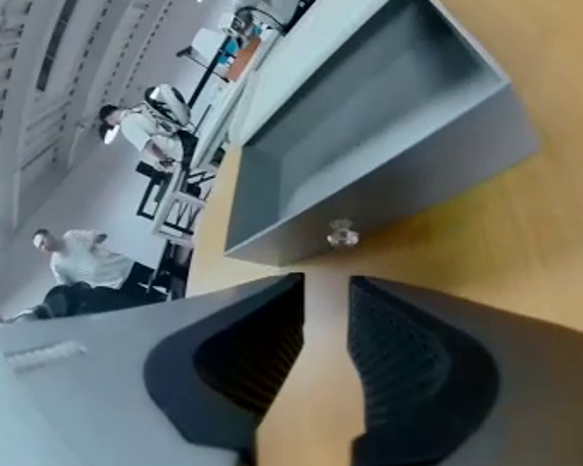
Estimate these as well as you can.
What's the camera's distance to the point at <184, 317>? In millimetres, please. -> Roughly 77 millimetres.
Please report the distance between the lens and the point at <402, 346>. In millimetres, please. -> 75 millimetres or so.
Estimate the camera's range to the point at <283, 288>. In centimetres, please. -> Maybe 9.8 centimetres.
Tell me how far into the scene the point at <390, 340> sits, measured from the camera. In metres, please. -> About 0.081 metres from the camera.
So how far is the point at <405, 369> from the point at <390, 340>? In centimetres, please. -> approx 1.0 centimetres
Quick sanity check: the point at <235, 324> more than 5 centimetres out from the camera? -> yes
